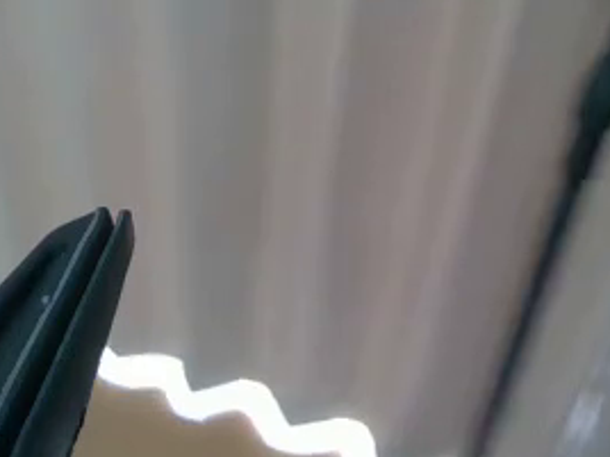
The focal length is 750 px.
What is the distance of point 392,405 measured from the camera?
115.2 centimetres

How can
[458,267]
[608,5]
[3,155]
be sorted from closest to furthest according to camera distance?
[608,5]
[458,267]
[3,155]

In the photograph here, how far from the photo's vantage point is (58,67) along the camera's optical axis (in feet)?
3.419

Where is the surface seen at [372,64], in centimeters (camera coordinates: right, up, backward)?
(7.7, 18.9, -86.7)

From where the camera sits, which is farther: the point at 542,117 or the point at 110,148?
the point at 110,148

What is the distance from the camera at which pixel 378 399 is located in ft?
3.882

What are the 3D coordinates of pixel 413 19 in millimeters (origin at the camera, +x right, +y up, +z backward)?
(119, 231, -827)

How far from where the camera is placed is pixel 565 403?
1012mm

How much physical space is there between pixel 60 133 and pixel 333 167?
427mm

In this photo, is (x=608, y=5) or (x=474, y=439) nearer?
(x=608, y=5)

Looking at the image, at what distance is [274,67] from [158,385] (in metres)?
0.704

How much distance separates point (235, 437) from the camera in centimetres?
131.5

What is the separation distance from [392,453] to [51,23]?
2.701ft

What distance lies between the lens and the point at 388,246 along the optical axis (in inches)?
40.20

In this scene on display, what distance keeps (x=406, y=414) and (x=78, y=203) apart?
0.611m

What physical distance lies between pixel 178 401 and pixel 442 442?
0.494 m

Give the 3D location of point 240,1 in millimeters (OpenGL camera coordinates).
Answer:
(-76, 267, -891)

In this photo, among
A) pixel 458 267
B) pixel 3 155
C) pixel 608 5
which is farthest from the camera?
pixel 3 155

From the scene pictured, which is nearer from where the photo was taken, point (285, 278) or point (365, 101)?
point (365, 101)

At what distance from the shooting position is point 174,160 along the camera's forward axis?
105.2 cm

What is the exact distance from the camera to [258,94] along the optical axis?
0.960m

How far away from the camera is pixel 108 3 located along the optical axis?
95.2cm

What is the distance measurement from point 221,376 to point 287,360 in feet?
0.505
